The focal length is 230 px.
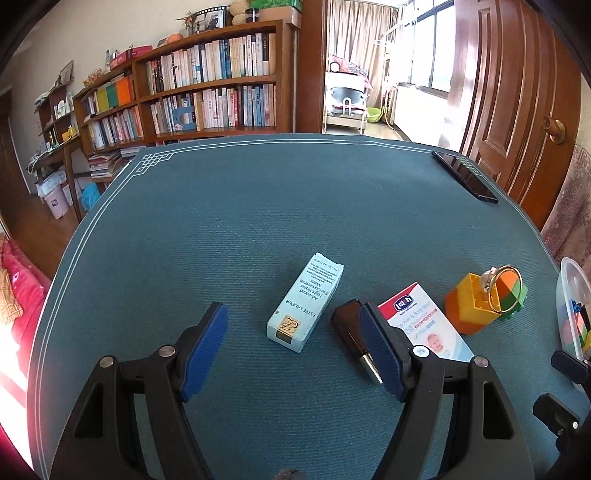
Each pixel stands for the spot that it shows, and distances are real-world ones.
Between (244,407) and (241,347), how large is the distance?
4.2 cm

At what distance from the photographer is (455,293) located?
0.468ft

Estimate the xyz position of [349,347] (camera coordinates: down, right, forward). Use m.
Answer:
(0.065, 0.037, 0.134)

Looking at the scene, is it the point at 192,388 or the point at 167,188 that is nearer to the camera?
the point at 192,388

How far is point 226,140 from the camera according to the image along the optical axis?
0.381m

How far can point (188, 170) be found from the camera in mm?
303

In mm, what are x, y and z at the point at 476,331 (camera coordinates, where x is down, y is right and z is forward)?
(68, 148, 129)

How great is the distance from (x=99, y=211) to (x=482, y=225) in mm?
544

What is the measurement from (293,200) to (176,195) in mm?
149

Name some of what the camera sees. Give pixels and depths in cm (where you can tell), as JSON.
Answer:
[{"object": "white baby-wash box", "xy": [424, 326], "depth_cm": 12.3}, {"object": "pale blue carton", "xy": [306, 300], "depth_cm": 13.9}, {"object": "yellow-orange block", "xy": [469, 308], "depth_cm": 11.8}, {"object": "gold ring toy", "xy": [504, 290]}, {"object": "dark lipstick", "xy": [354, 339], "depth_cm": 12.8}]

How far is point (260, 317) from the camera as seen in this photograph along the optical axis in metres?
0.155

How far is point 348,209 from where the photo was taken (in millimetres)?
239

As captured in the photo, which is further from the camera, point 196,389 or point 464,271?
point 464,271

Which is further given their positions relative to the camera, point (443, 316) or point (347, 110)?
point (347, 110)

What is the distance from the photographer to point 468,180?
1.004 ft

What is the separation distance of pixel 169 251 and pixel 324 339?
0.522ft

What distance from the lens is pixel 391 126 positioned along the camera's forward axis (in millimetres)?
3463

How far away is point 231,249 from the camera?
198mm
